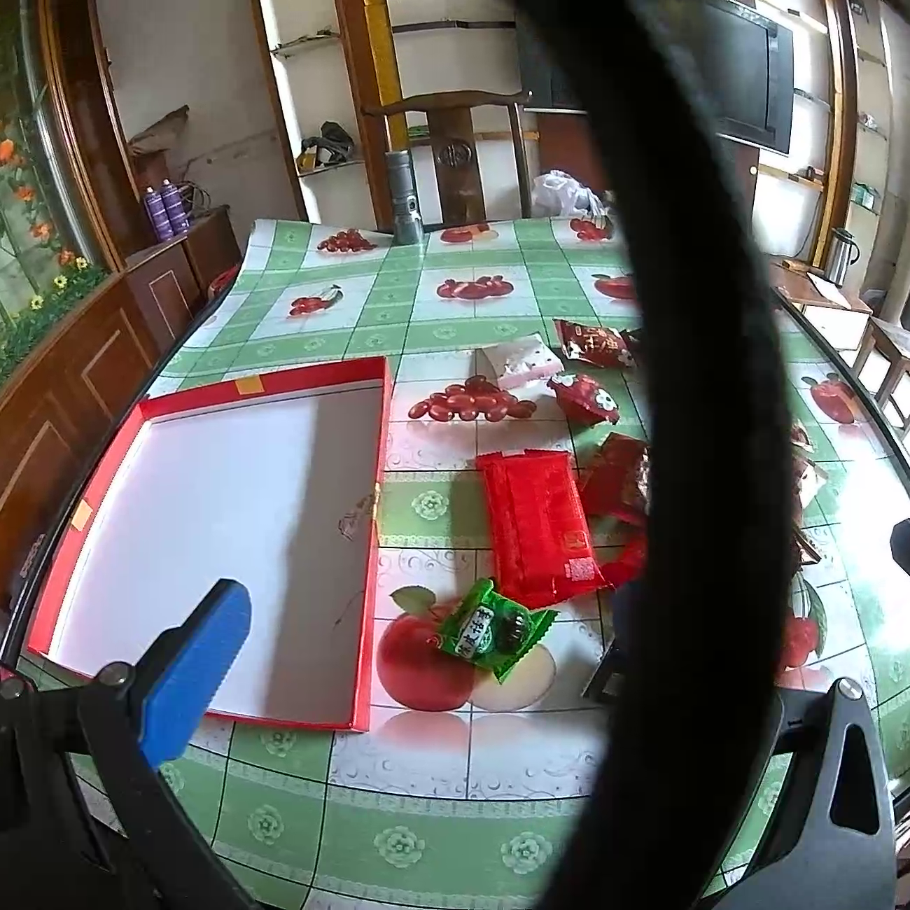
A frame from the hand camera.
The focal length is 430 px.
[request] How much is the width of the red foil snack packet at column 544, row 561? In metres, please. Round it. Leave out the unit.
[reply] 0.05
[request] The red foil snack packet at column 544, row 561 — depth? In metres, please. Round it. Leave out the unit.
[reply] 0.22
